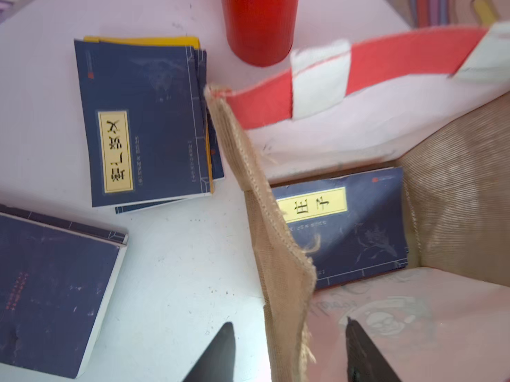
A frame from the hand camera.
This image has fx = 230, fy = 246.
**Along the gripper's forward direction, how far do the fingertips have left to the book at 341,214, in mm? Reply in plain English.**
218 mm in the pointing direction.

**Distance, please: fingertips to the red pen cup. Use mm. Reply in plain English.**
That's about 337 mm.

**what's the side-to-side gap from the fingers to the book at 341,214
Use mm. Reply in plain English.**
Probably 73 mm right.

